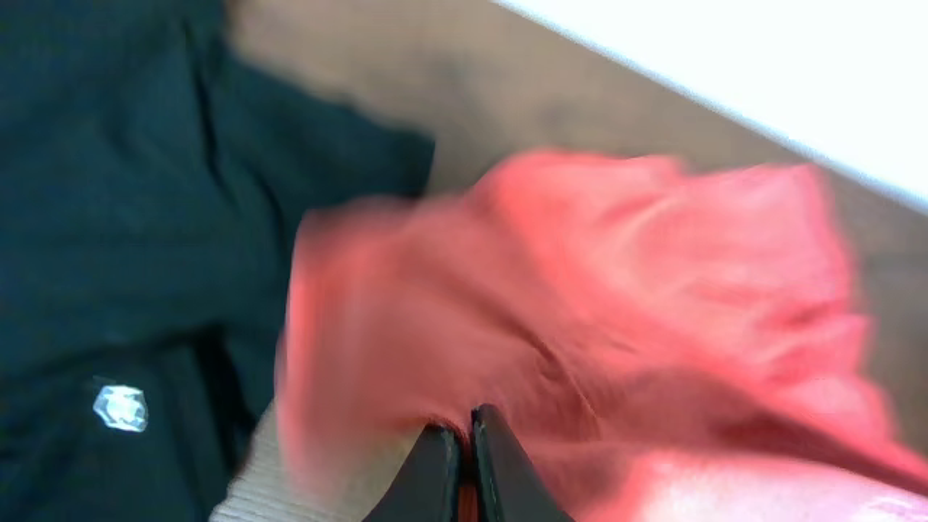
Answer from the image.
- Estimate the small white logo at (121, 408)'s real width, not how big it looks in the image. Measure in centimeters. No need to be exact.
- Around 2 cm across.
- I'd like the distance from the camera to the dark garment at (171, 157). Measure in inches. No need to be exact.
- It's about 10 in away.
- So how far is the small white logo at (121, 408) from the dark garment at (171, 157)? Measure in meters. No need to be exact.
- 0.14 m or so.
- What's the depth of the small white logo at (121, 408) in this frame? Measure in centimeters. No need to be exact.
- I'd estimate 20 cm.
